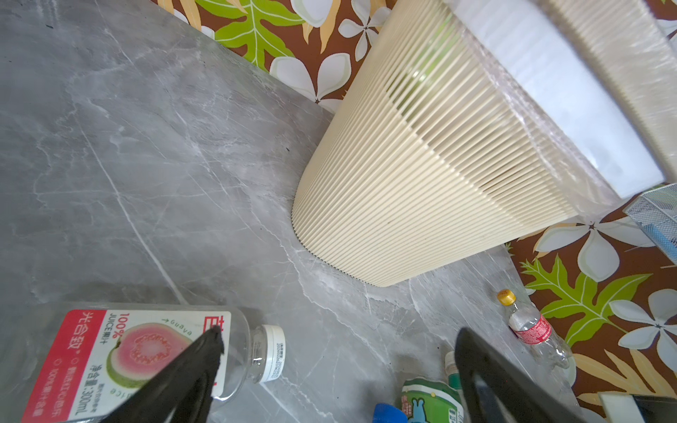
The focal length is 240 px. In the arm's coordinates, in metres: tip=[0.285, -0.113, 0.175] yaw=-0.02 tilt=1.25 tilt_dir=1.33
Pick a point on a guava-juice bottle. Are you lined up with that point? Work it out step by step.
Guava-juice bottle: at (139, 351)
Going straight down, the gripper lands at: (242, 380)
Offset right in the image: about -0.068 m
Offset up in the image: about 0.009 m
Image right, in the arm's axes = (cos(yaw), sin(yaw)) = (cos(-0.02), sin(-0.02)) = (1.000, -0.020)
Image up, in the arm's axes = (-sin(yaw), cos(yaw)) = (0.020, 1.000)
Move = offset right * image right + offset up * image up = -0.068 * (1.000, -0.020) + 0.009 * (0.020, 1.000) = (-0.068, 0.010) m
Goal = tip + move = (0.285, -0.113) + (-0.068, 0.010) = (0.217, -0.103) m
Length of the move = sqrt((-0.068)^2 + 0.010^2) = 0.069 m
Lined up (within 0.02 m)? 0.069 >= 0.02, so no
